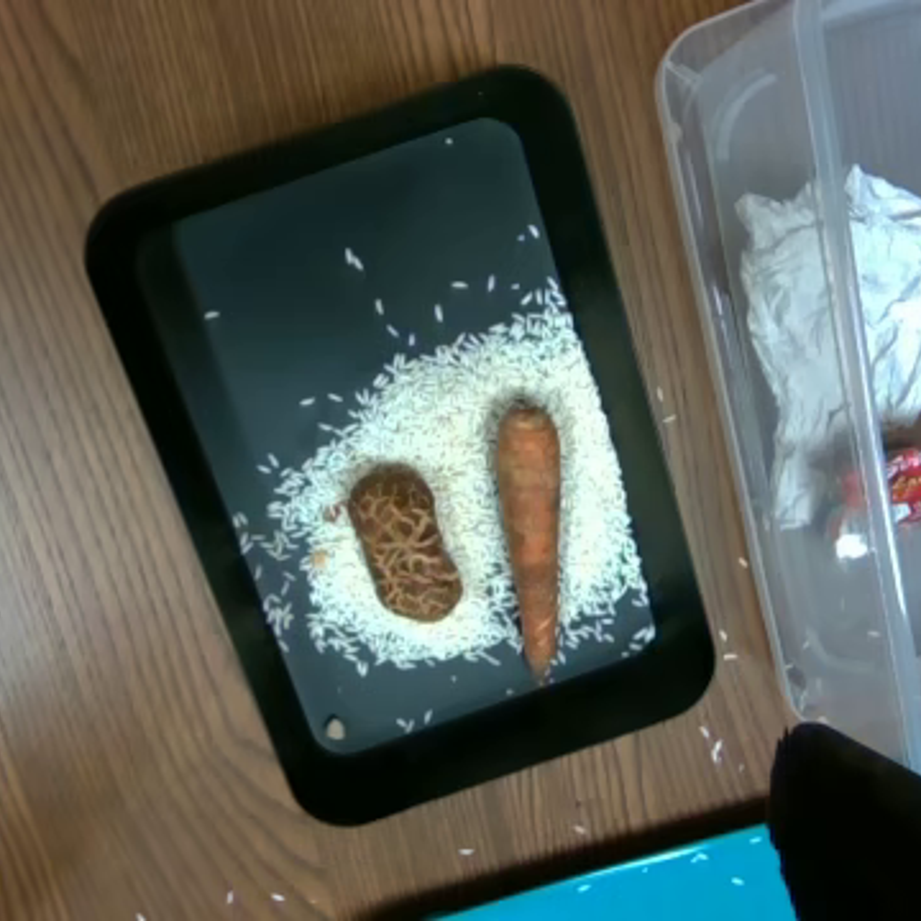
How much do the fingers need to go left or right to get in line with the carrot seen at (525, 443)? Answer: I'd say 59 mm to the right.
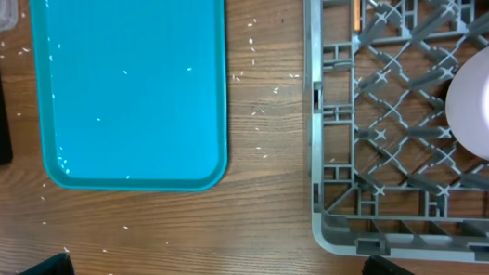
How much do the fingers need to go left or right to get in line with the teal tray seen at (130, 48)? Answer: I'd say 128 mm to the left.
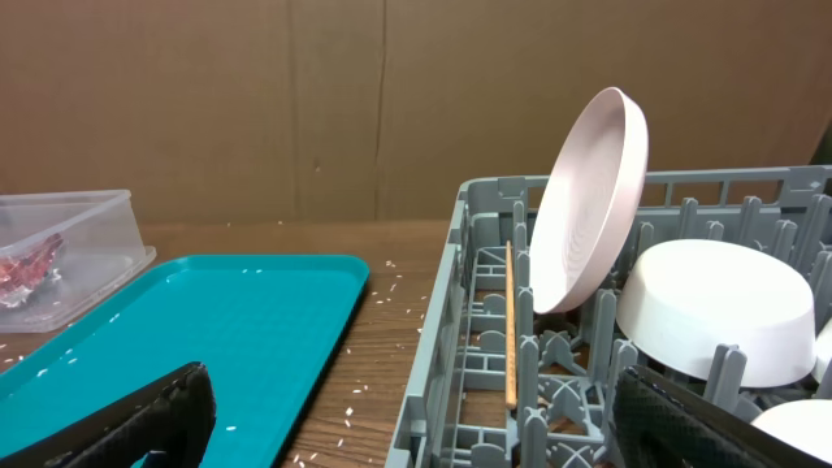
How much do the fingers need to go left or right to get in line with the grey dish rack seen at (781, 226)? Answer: I'd say 327 mm to the right.
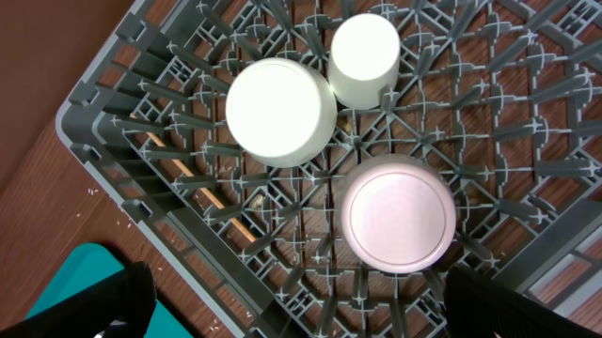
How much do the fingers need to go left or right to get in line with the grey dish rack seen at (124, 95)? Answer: I'd say 232 mm to the left.
